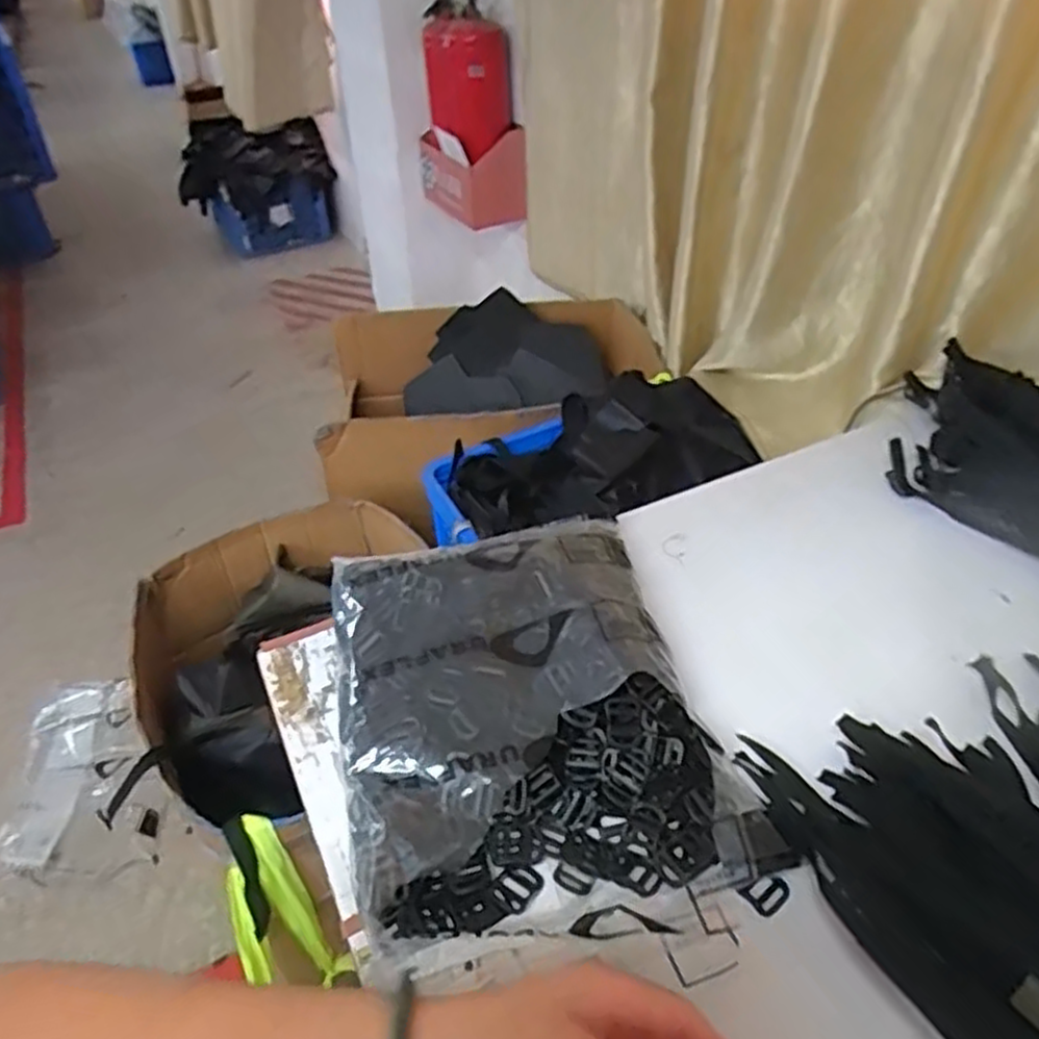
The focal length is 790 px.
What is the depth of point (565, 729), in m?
0.55
